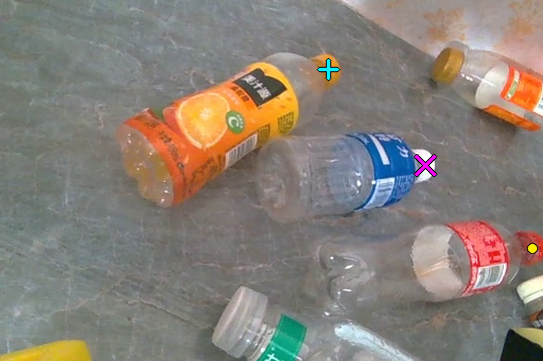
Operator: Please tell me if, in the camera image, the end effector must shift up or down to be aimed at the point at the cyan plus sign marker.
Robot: up
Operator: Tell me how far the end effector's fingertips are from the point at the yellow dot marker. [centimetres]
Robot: 36.2
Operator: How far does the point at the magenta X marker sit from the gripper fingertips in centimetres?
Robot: 30.5
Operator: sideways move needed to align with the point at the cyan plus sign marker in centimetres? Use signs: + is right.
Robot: 2.8
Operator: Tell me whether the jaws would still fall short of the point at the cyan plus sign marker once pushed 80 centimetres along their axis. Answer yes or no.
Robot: no
